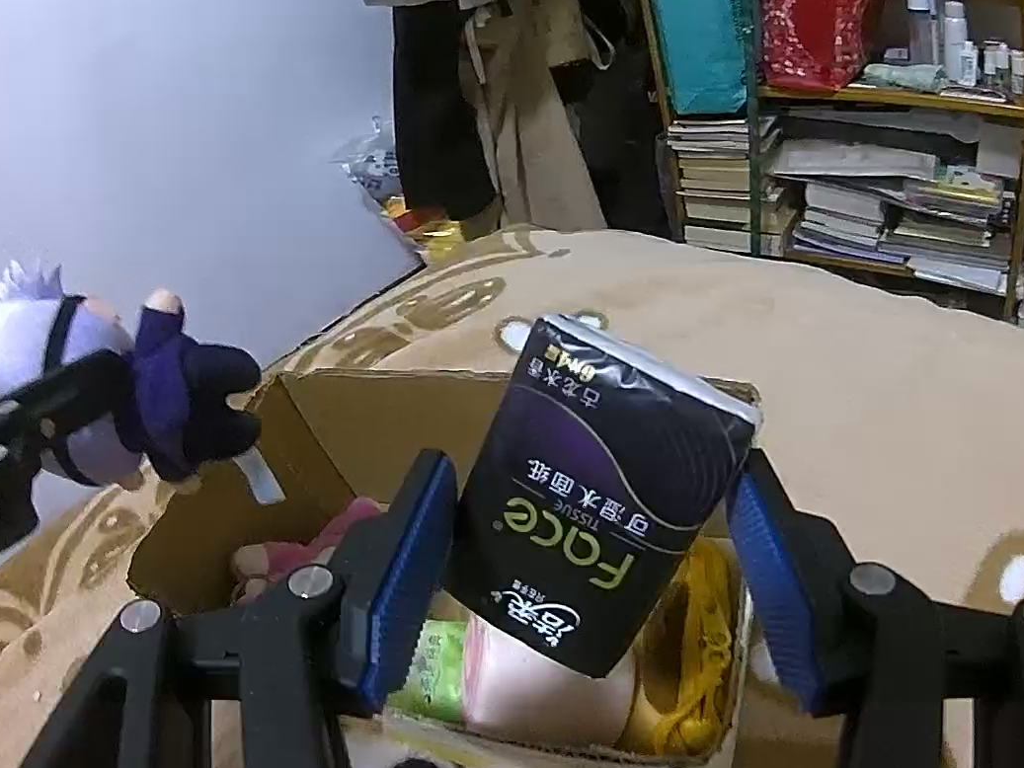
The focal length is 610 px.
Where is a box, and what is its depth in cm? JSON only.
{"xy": [357, 413], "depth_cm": 29.1}
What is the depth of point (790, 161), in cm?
104.3
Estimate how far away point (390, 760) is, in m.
0.185
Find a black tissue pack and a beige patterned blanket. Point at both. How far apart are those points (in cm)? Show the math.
Black tissue pack: pixel (604, 492), depth ≈ 10.6 cm
Beige patterned blanket: pixel (989, 442), depth ≈ 29.8 cm
Gap across the image ≈ 23.7 cm
Depth gap = 29.8 - 10.6 = 19.2 cm
Distance = √(gap across the image² + depth gap²) = √(23.7² + 19.2²) = 30.5 cm
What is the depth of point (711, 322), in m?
0.455
